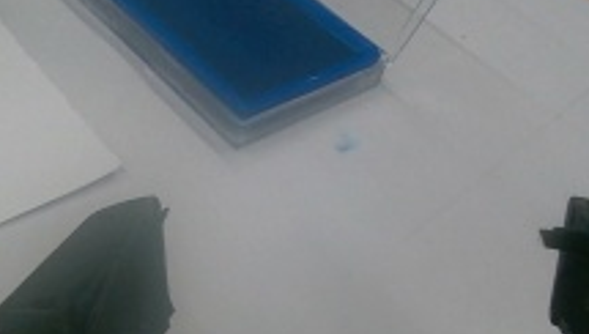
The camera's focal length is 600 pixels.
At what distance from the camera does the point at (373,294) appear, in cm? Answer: Approx. 19.3 centimeters.
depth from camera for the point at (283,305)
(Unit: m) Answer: Approx. 0.183 meters.
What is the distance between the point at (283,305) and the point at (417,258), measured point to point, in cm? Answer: Approx. 5.5 centimeters.
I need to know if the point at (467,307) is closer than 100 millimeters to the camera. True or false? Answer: False.
